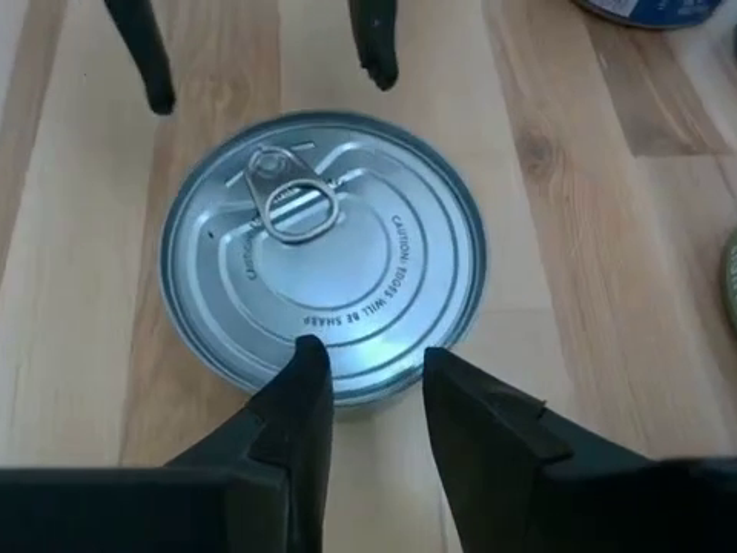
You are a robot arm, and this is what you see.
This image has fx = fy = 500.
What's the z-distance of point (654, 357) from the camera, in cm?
16.1 centimetres

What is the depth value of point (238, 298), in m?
0.124 metres

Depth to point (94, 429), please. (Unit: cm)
13.6 centimetres

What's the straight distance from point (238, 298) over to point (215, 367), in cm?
1.8 centimetres

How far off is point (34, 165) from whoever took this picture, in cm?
16.9 centimetres

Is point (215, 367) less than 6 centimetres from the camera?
no

